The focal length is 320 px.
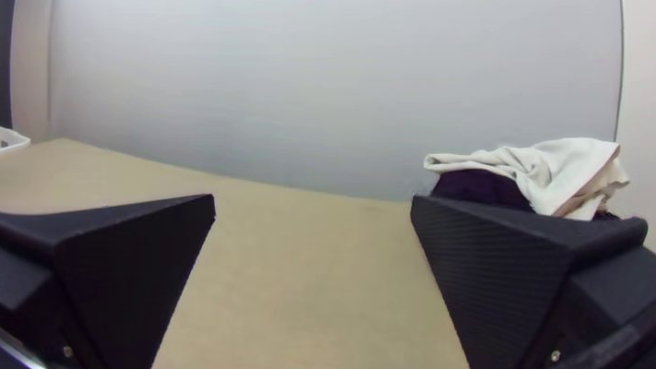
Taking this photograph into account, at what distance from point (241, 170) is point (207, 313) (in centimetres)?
51.6

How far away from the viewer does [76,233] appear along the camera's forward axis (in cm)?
4.5

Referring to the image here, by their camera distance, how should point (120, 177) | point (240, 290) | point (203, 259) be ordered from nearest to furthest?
point (240, 290)
point (203, 259)
point (120, 177)

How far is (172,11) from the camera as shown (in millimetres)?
659

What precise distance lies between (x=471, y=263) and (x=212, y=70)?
745 millimetres

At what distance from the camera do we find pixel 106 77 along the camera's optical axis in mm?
766

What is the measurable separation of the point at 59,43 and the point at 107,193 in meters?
0.885

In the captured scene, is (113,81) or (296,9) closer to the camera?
(296,9)

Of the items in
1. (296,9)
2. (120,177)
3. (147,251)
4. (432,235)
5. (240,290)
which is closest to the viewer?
(147,251)

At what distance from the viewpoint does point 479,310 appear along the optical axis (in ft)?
0.229

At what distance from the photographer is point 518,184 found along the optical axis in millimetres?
329

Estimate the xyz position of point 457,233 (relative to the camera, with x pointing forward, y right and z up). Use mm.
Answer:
(82, 35, -15)

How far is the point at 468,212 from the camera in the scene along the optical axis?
76 mm

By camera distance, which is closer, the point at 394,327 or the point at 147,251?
the point at 147,251

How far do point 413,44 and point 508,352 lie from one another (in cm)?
62.9

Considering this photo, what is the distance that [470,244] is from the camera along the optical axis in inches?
2.97

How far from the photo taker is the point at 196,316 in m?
0.260

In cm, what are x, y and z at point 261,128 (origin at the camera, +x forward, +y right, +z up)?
(70.6, -15.2, 12.6)

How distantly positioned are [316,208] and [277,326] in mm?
267

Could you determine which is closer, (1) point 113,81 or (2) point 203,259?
(2) point 203,259

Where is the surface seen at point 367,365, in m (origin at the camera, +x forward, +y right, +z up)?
(0.231, 0.033, -0.152)

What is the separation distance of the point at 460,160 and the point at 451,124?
0.816 ft

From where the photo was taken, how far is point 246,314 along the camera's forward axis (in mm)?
278
